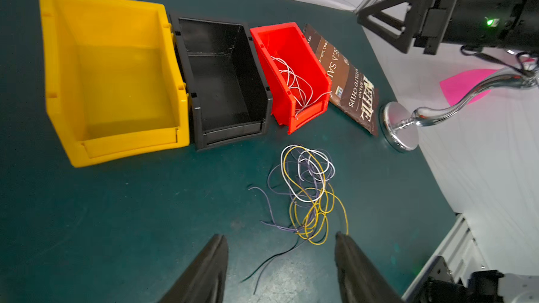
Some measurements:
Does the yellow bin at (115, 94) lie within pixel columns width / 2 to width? no
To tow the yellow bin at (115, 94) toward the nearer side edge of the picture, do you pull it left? yes
